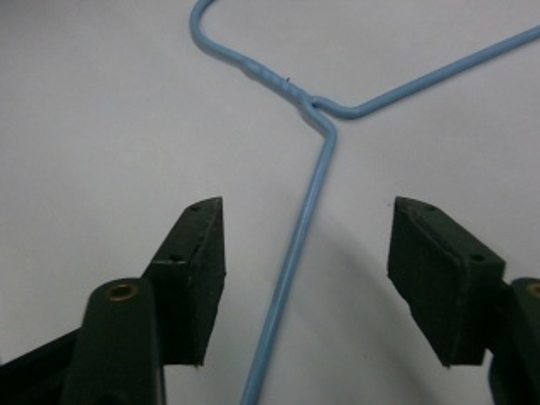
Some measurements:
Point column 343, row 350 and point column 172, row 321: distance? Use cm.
approximately 6.6 centimeters
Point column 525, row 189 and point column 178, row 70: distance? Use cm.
approximately 15.1 centimeters
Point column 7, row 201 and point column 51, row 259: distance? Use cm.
approximately 3.4 centimeters
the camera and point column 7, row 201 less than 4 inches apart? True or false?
false
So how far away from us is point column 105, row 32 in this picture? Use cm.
approximately 18.1 centimeters
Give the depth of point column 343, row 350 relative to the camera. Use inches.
approximately 4.5 inches
